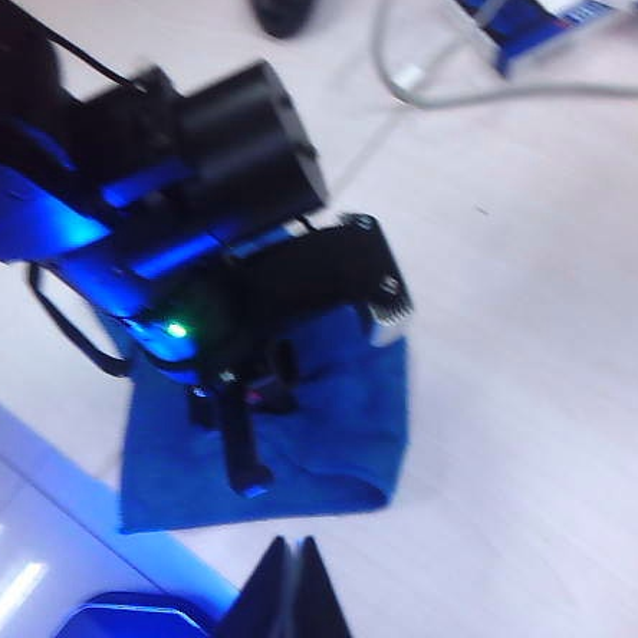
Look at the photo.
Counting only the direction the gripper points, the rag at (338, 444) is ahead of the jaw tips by two hundred fourteen millimetres.
